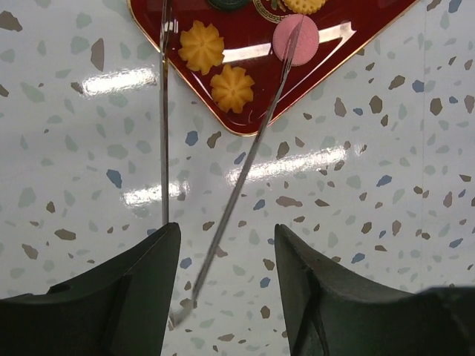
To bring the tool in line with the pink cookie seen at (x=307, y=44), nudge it right.
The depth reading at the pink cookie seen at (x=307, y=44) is 27.0 cm.
